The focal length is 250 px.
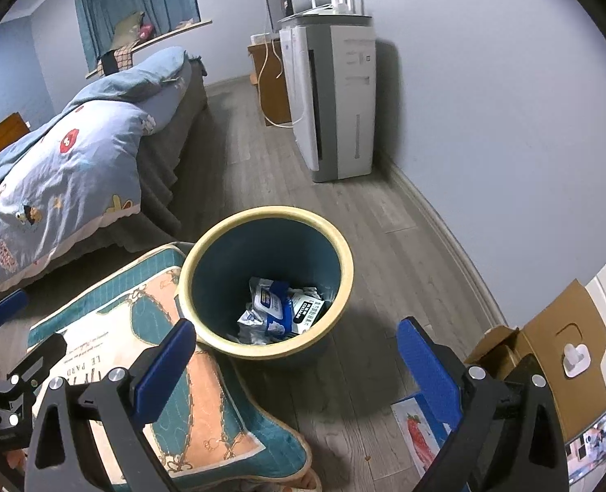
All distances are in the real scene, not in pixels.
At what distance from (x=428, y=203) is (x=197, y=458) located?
0.80m

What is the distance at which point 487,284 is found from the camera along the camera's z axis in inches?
19.10

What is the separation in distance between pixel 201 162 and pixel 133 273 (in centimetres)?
89.2

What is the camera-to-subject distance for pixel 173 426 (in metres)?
0.23

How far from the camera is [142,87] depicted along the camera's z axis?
0.52m

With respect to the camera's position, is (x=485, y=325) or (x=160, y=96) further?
(x=160, y=96)

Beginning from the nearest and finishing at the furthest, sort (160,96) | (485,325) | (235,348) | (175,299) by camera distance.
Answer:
(235,348)
(175,299)
(485,325)
(160,96)

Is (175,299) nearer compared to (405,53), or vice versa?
(175,299)

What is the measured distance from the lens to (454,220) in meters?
0.58

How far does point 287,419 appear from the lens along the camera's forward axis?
0.43m

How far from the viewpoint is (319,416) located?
0.43 metres

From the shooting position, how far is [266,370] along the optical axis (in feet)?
1.65

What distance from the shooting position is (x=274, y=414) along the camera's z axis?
43.5 centimetres

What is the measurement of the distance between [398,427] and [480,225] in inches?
19.00

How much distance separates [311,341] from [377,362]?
29.8 centimetres

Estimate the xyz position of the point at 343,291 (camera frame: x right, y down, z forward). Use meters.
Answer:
(0.052, 0.058, 0.318)

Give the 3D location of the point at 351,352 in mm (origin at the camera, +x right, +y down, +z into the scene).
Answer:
(110, 235, 515)

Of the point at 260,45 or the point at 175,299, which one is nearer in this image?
the point at 175,299

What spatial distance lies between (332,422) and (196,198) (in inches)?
35.53

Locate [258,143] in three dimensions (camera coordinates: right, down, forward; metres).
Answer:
(-0.222, -0.523, 1.189)

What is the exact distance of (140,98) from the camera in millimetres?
548

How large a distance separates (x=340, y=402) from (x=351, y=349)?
0.12 metres

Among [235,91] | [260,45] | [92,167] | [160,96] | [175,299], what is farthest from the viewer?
[235,91]
